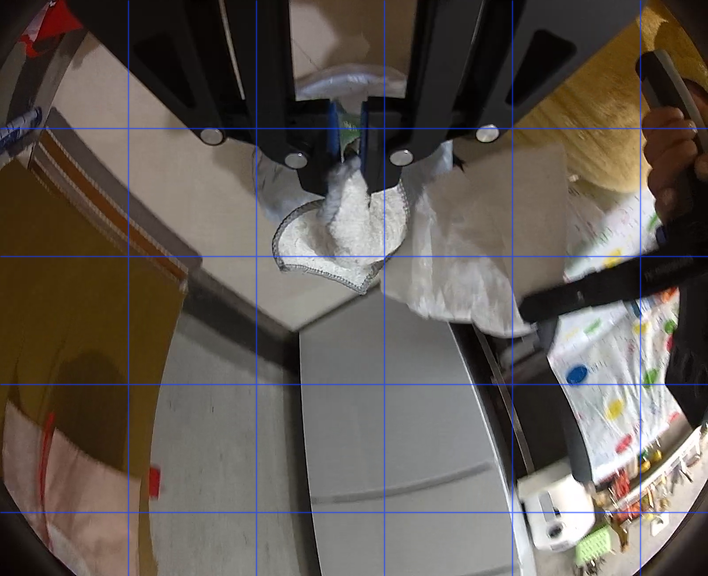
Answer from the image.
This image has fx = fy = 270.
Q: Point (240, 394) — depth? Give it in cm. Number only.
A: 70.3
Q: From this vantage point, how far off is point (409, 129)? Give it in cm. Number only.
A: 6.6
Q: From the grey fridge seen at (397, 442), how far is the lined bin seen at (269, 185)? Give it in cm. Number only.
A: 58.3
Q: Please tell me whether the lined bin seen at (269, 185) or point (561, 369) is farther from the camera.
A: point (561, 369)
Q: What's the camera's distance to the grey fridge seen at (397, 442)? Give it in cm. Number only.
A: 54.2
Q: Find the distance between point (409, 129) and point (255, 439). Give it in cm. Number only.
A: 82.8
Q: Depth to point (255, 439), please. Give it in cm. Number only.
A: 64.6
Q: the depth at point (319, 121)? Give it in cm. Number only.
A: 6.8
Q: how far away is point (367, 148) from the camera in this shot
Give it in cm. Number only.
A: 7.5
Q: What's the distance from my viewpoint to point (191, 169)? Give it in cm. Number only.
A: 52.3
